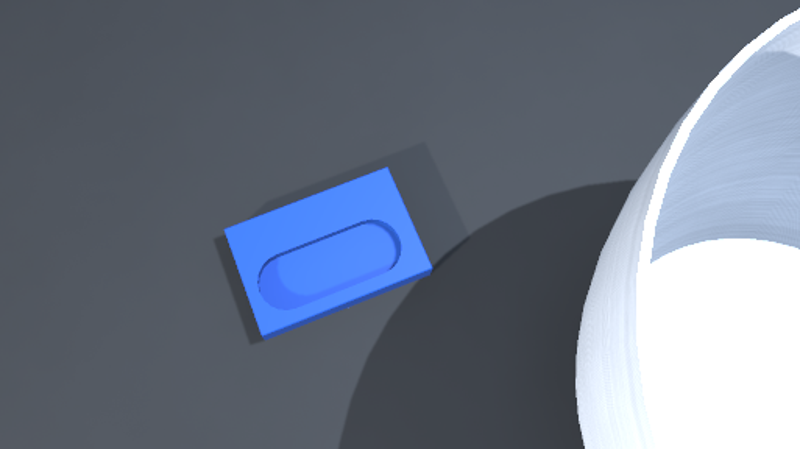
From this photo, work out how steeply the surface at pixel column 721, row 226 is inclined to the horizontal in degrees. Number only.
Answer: 72
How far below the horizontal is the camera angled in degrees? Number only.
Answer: 74
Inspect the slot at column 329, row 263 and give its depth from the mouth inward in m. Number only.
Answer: 0.007
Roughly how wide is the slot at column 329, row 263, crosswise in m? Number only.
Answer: 0.029
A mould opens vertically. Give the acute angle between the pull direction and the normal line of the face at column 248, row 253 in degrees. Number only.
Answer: 0
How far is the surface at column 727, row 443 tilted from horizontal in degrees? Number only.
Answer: 0
